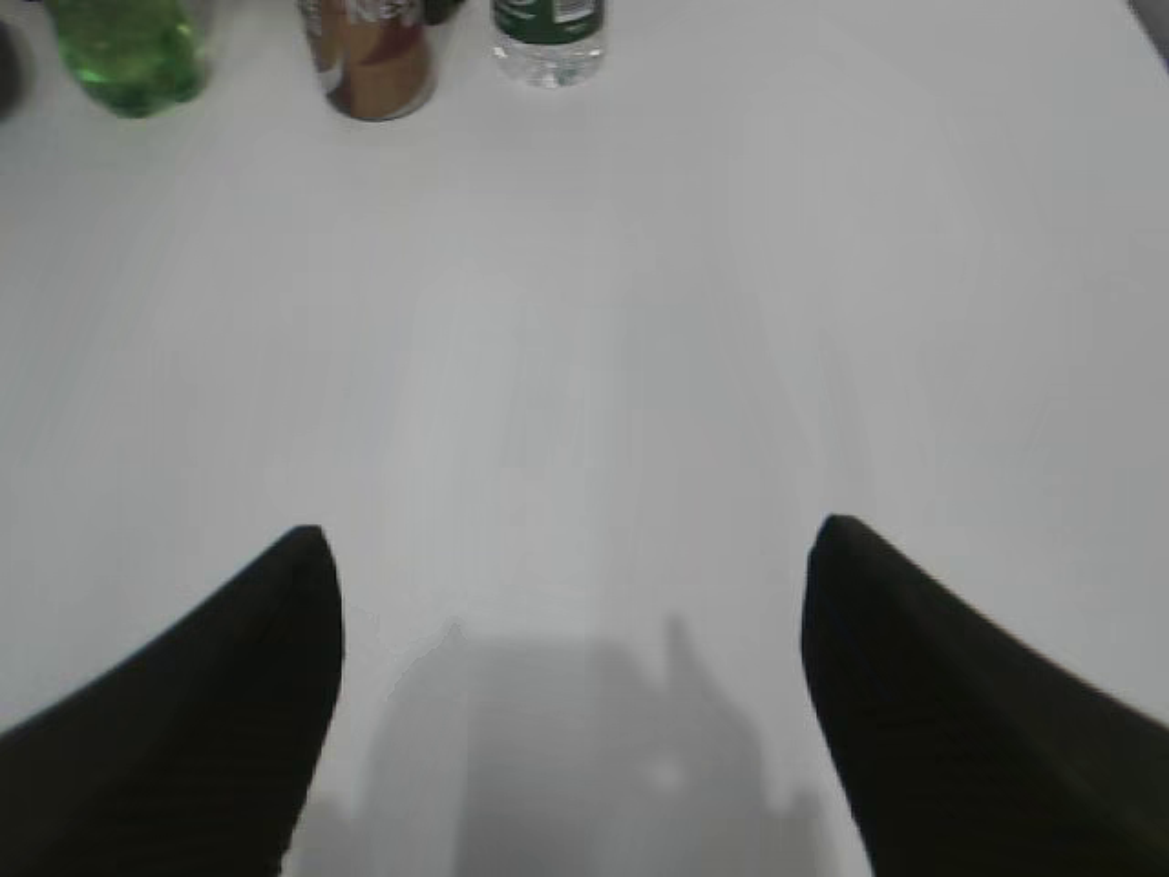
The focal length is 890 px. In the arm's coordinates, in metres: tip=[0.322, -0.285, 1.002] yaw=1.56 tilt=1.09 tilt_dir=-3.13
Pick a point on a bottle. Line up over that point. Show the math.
Bottle: at (550, 41)
Where the gripper would land: (595, 818)
Error right in the image: about -0.010 m
Error up in the image: about 0.280 m
Image right, in the arm's axes = (cos(yaw), sin(yaw)) = (cos(1.56), sin(1.56)) = (0.011, 1.000)
Image up, in the arm's axes = (-sin(yaw), cos(yaw)) = (-1.000, 0.011)
Move = error right * image right + error up * image up = -0.010 * (0.011, 1.000) + 0.280 * (-1.000, 0.011) = (-0.280, -0.007) m
New position = tip + move = (0.322, -0.285) + (-0.280, -0.007) = (0.042, -0.292) m
Length of the move = sqrt((-0.280)^2 + (-0.007)^2) = 0.280 m
Lined up to begin with (within 0.02 m)? 0.280 >= 0.02, so no
